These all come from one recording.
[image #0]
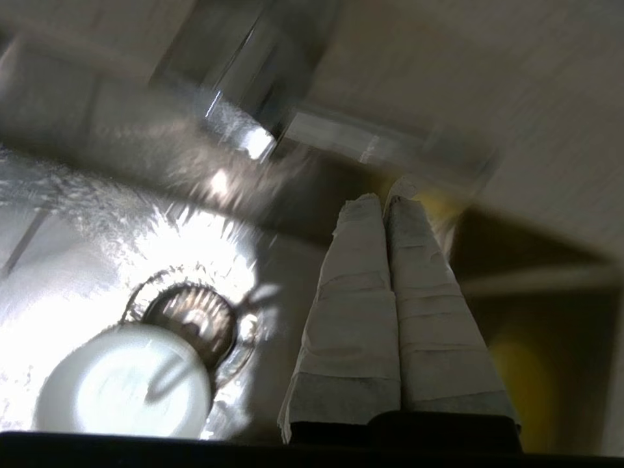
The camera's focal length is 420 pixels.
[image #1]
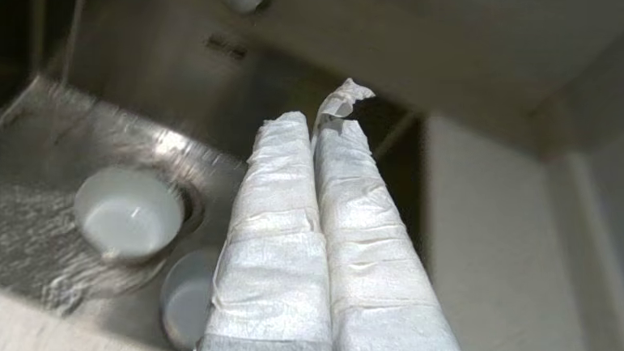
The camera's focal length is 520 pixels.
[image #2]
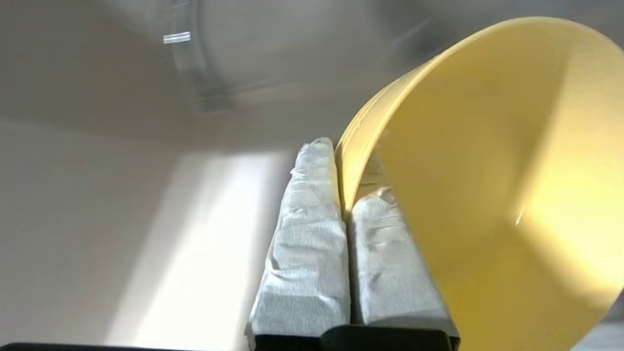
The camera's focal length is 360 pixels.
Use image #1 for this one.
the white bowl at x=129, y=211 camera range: 61.8 cm
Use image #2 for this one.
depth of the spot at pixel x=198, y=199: 60.9 cm
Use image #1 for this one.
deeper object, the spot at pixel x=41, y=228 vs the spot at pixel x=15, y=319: the spot at pixel x=41, y=228
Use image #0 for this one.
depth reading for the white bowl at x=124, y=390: 35.7 cm
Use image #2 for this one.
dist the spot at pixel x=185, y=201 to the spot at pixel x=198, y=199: 2.3 cm
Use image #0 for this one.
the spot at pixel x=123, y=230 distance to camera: 38.9 cm
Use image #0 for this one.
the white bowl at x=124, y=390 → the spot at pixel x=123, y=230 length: 13.9 cm
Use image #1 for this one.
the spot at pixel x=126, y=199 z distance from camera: 61.9 cm
